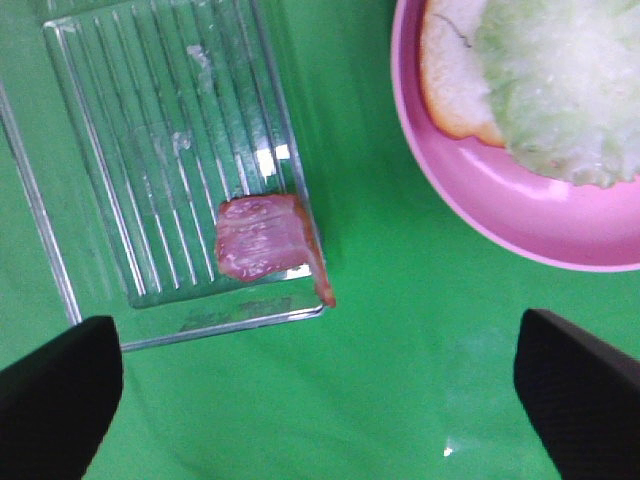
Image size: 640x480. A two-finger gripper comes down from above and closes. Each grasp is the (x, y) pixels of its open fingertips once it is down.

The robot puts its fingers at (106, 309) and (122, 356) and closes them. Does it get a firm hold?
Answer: No

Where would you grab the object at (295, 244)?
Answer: [[233, 282], [246, 330]]

